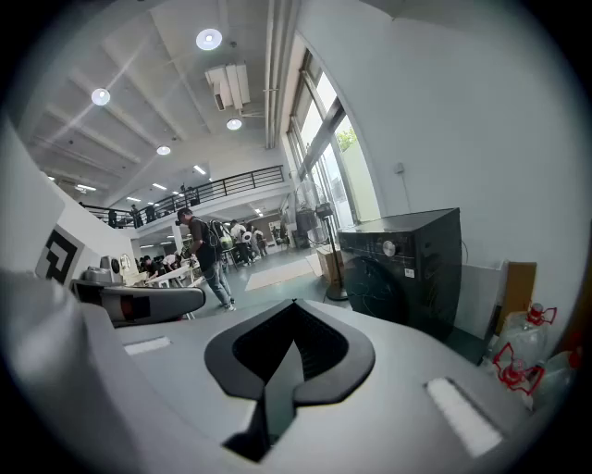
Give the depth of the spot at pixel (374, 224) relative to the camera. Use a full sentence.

Looking through the camera, the spot at pixel (374, 224) is about 2.6 feet away.

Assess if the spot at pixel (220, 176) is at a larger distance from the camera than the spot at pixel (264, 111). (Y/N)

Y

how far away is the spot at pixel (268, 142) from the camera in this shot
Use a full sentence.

From where the picture was taken, the spot at pixel (268, 142) is about 16.0 feet away.

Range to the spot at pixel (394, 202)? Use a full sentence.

The depth of the spot at pixel (394, 202) is 3.8 feet.

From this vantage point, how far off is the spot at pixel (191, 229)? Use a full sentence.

The spot at pixel (191, 229) appears at a camera distance of 4.7 feet.

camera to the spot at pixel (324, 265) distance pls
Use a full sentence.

The spot at pixel (324, 265) sits 6.5 feet from the camera.

